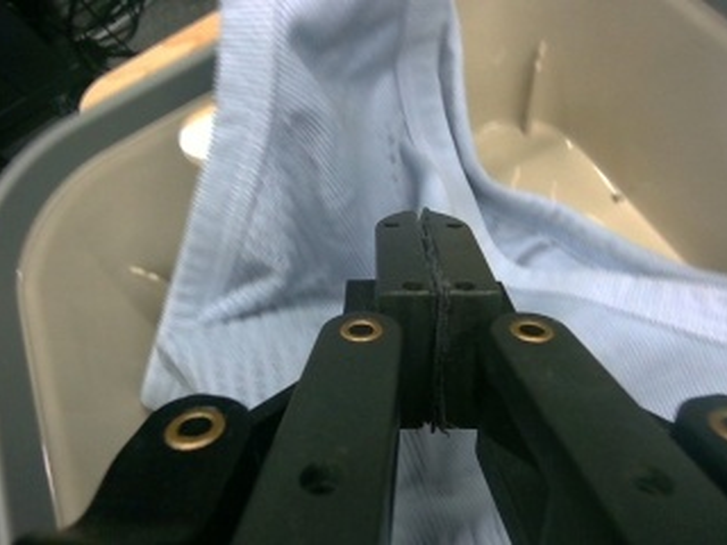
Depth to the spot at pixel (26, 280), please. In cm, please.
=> 13.2 centimetres from the camera.
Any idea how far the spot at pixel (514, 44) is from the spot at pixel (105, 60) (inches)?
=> Roughly 59.0 inches in a straight line.
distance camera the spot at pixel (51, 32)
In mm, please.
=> It's 1303 millimetres away.
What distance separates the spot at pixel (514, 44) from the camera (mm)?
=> Somewhere near 167 millimetres.
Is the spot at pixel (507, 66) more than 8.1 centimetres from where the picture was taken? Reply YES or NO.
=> YES
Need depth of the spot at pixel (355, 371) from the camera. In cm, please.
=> Maybe 6.8 centimetres.
